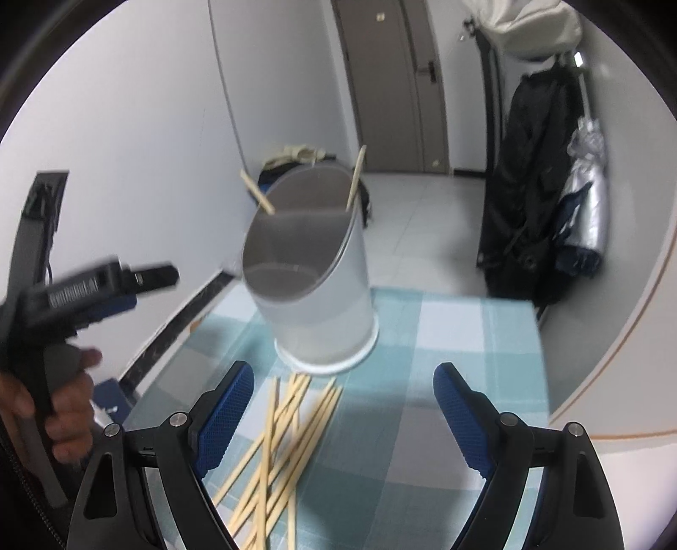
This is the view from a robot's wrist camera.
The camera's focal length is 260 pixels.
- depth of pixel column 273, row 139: 1.347 m.
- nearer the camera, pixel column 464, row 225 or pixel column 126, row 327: Pixel column 126, row 327.
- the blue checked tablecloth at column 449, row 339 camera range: 0.268 m.
